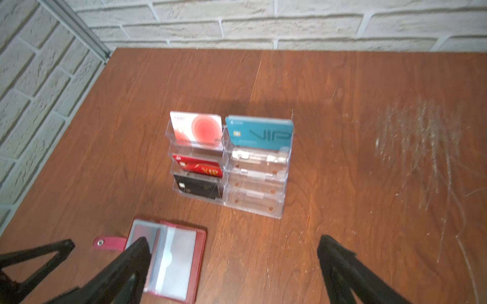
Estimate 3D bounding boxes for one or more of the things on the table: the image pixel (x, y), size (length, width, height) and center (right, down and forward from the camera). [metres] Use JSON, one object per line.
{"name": "clear plastic card holder", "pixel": [185, 183], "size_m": [0.096, 0.043, 0.053], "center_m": [-0.080, 0.060, 0.311]}

